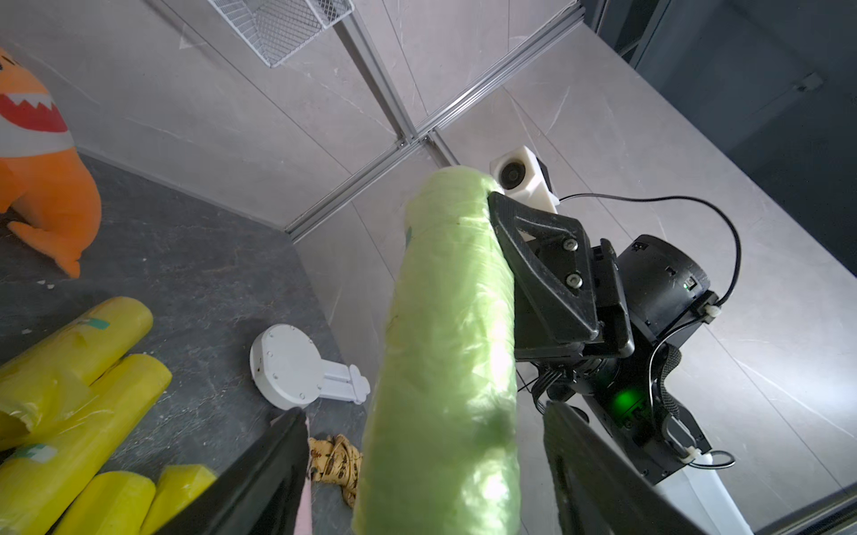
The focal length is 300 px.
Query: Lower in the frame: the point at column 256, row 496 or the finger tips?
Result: The point at column 256, row 496 is lower in the frame.
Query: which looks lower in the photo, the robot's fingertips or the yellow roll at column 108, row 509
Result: In the photo, the yellow roll at column 108, row 509 appears lower than the robot's fingertips.
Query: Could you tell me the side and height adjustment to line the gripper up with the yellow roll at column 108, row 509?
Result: Roughly 23.9 cm to the left and 17.2 cm down.
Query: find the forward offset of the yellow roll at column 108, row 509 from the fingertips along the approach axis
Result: That'd be 5.8 cm.
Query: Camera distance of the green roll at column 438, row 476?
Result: Around 7.2 cm.
